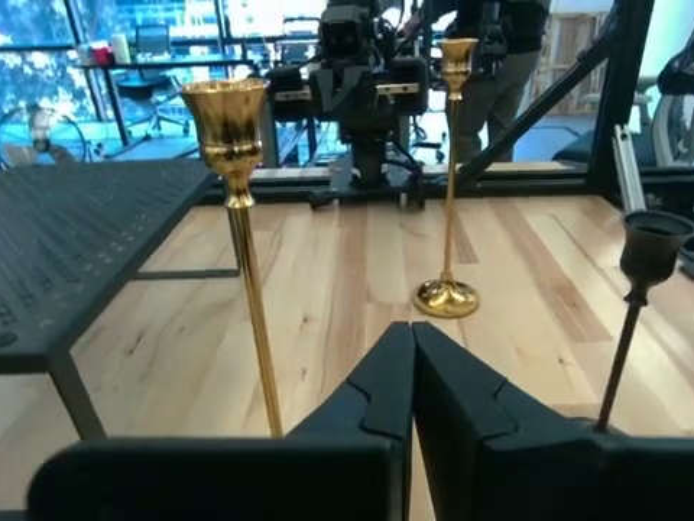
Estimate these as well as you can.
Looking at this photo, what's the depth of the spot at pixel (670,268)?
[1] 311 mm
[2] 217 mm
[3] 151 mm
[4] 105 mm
[2]
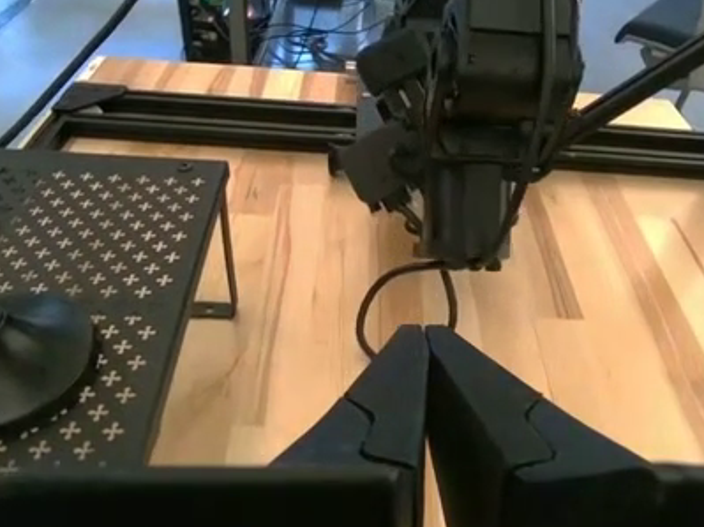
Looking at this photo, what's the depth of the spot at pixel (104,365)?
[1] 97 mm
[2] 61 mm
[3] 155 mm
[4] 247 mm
[4]
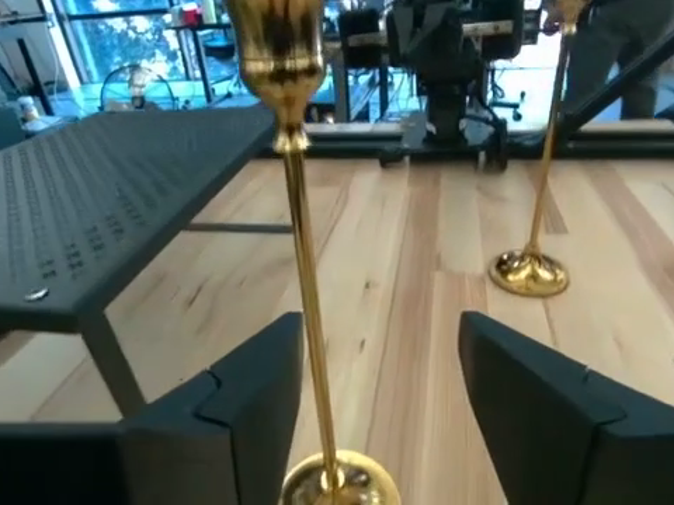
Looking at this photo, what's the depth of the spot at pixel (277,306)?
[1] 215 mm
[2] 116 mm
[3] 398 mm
[3]
